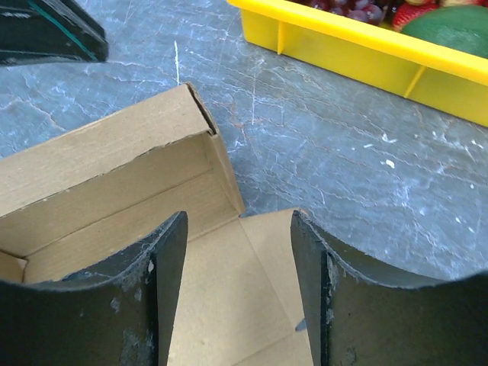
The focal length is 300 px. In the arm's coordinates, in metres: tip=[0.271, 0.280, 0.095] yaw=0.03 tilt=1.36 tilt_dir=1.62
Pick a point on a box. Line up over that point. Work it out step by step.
Box: at (443, 78)
Spot straight below the gripper: (246, 257)
Error right in the picture ≈ 0.158 m
Error up in the picture ≈ 0.123 m
Picture right, in the arm's axes = (cos(yaw), sin(yaw)) = (cos(0.03), sin(0.03)) = (1.000, 0.030)
Picture up, in the arm's axes = (-sin(yaw), cos(yaw)) = (-0.030, 1.000)
Move = error right × picture right + error up × picture up = 0.158 × (1.000, 0.030) + 0.123 × (-0.030, 1.000) = (0.154, 0.128) m
Target = tip + move = (0.271, 0.280) + (0.154, 0.128) = (0.425, 0.408) m
Length of the move = √(0.154² + 0.128²) = 0.200 m
Lined up before moving (within 0.02 m)? 0.200 ≥ 0.02, so no
